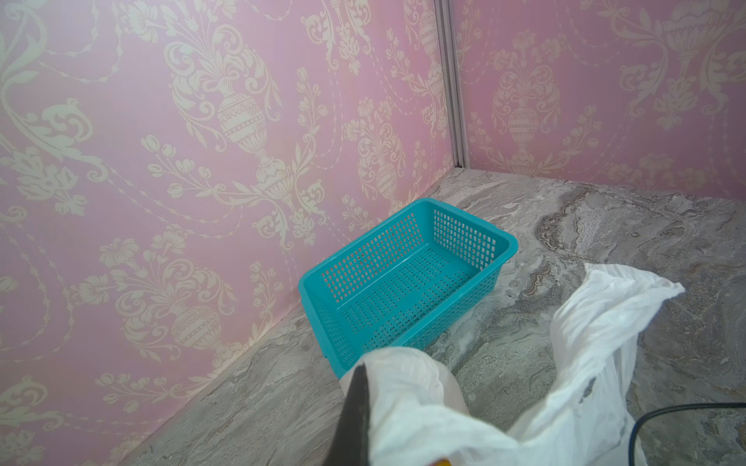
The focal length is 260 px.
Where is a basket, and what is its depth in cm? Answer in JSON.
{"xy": [392, 290], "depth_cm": 59.3}
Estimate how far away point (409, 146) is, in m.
0.80
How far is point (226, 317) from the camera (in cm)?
57.2
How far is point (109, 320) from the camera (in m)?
0.45
